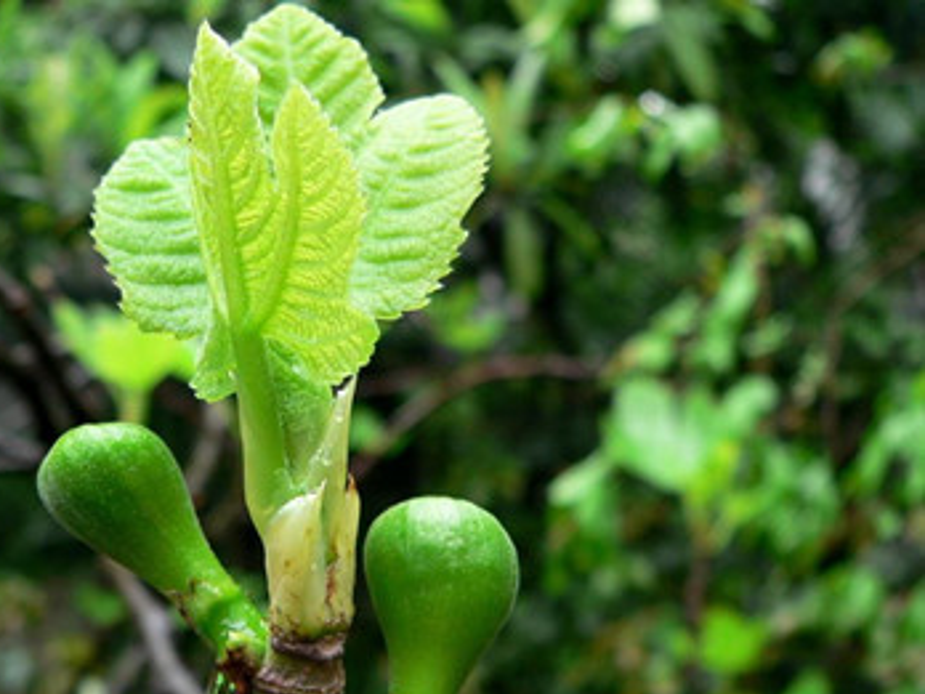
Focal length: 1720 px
the young green leaf at (229, 179) range from camera ... 188mm
depth to the green fig fruit at (434, 612) ... 199mm
depth to point (91, 493) ... 200mm
point (328, 275) range from camera ... 194mm
true distance the young green leaf at (229, 179) to the green fig fruit at (434, 612) ... 55mm
